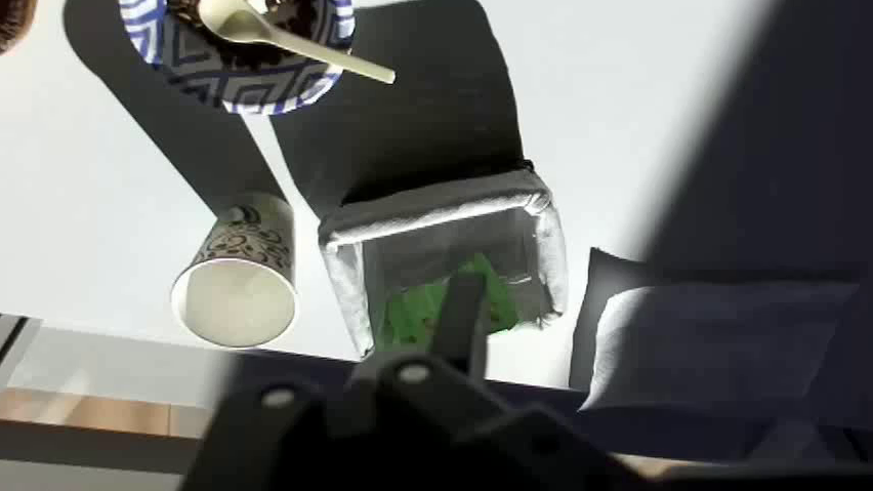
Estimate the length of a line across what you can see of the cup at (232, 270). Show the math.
True size ~ 10.7 cm
Edge pixels: (229, 208), (236, 348)
Size in pixels = sqrt((236 - 229)**2 + (348 - 208)**2) = 140 px
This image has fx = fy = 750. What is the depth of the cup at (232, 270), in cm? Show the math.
Depth = focal length * true size / size in pixels = 750 * 10.7 / 140 = 57.3 cm
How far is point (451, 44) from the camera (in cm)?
58.3
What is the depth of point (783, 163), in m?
0.688
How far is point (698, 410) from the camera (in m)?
0.882
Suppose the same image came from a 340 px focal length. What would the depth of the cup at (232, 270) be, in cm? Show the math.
Depth = focal length * true size / size in pixels = 340 * 10.7 / 140 = 26.0 cm
